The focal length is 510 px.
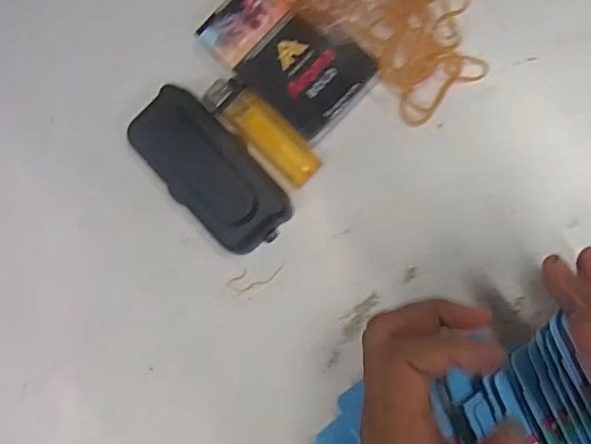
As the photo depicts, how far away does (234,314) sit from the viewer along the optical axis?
12.24 inches

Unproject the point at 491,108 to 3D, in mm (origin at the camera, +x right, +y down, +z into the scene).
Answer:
(114, -66, 295)

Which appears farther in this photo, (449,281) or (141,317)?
(141,317)

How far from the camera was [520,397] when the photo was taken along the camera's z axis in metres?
0.241

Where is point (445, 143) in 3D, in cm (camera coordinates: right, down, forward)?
(8.9, -4.6, 29.8)

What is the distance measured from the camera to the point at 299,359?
0.987 feet

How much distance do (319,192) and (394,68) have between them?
0.283ft

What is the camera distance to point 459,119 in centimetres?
29.8

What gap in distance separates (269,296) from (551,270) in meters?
0.155

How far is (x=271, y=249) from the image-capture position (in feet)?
1.007

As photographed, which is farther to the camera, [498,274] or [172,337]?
[172,337]

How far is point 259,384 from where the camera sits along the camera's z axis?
0.304 metres

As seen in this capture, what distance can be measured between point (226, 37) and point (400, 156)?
0.125m

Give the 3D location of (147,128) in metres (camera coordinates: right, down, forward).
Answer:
(-0.087, -0.055, 0.302)

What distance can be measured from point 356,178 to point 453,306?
0.337 feet

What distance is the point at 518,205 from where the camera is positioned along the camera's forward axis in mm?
287

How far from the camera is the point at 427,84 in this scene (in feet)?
0.985

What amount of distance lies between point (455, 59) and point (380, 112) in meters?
0.053

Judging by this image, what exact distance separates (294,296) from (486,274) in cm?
11.1

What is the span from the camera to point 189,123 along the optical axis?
11.58 inches
